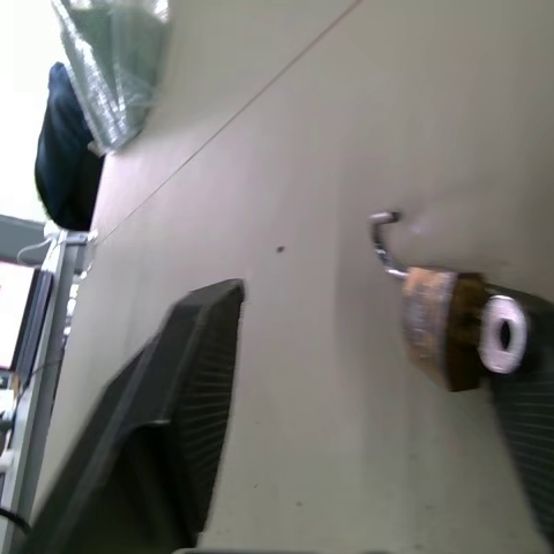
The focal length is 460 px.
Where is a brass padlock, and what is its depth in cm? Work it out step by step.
Pixel: (443, 300)
Edge pixels: (403, 308), (484, 282)
Span in pixels = sqrt((484 - 403)**2 + (308 - 282)**2) = 85 px
Real span ~ 1.8 cm
Depth = focal length * real span / span in pixels = 460 * 1.8 / 85 = 9.7 cm
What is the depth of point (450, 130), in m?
0.12
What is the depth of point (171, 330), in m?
0.07
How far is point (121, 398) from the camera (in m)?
0.07
